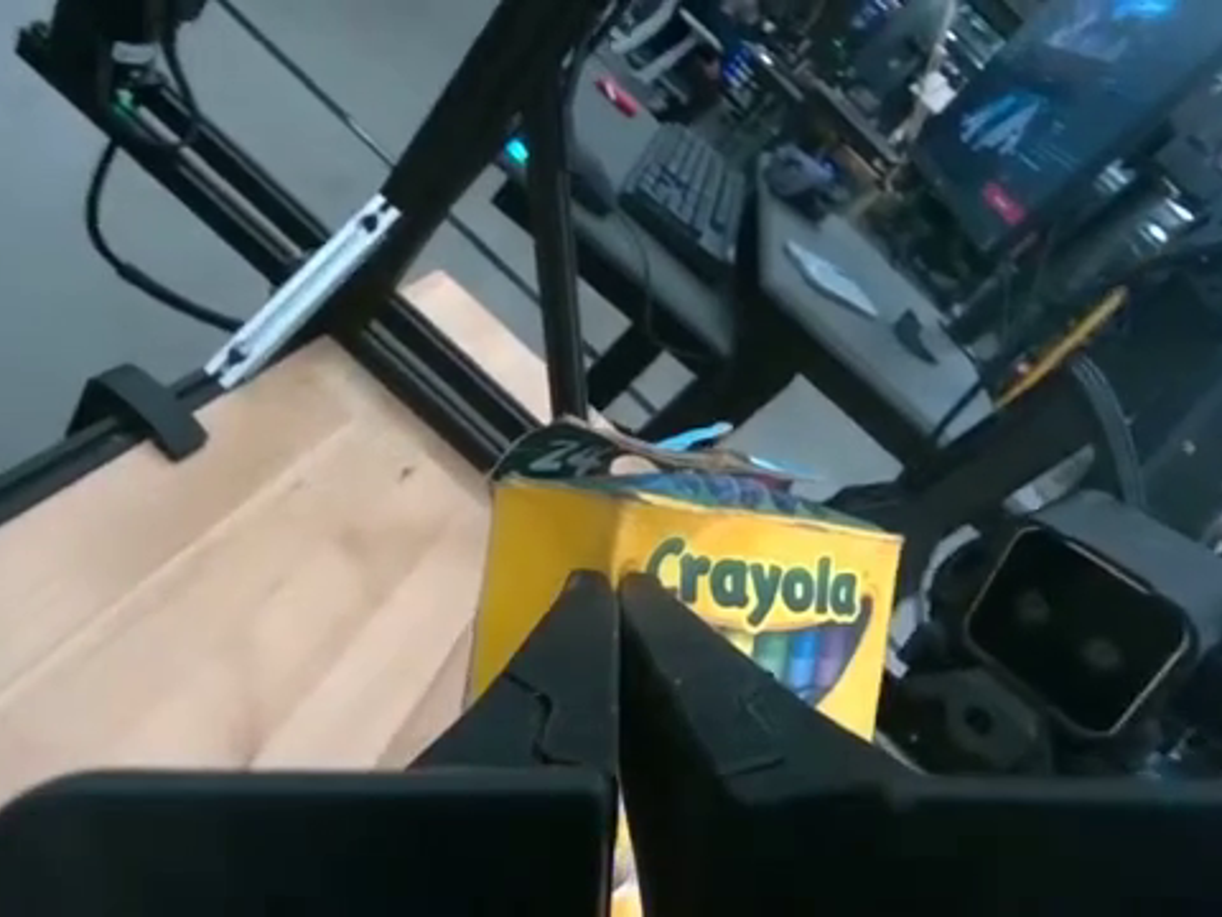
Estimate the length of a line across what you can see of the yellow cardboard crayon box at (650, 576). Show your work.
Real size: about 6.8 cm
Edges: (487, 555), (891, 607)
Size in pixels = sqrt((891 - 487)^2 + (607 - 555)^2) = 407 px
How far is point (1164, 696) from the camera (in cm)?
19.3
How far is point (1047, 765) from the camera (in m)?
0.203
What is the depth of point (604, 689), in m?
0.072
